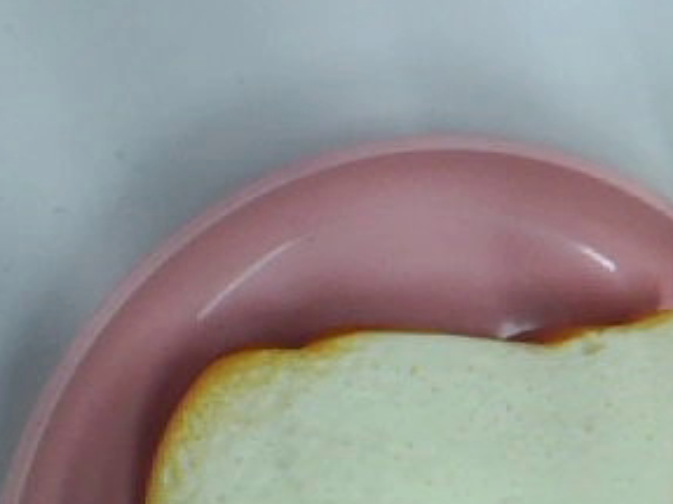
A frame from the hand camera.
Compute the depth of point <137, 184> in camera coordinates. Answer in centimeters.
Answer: 28.1 cm
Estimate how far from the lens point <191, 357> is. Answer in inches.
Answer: 10.5 in
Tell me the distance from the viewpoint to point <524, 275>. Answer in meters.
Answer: 0.291 m
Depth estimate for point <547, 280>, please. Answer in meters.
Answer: 0.293 m
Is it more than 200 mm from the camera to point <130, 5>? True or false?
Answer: true
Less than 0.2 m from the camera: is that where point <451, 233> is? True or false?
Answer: false
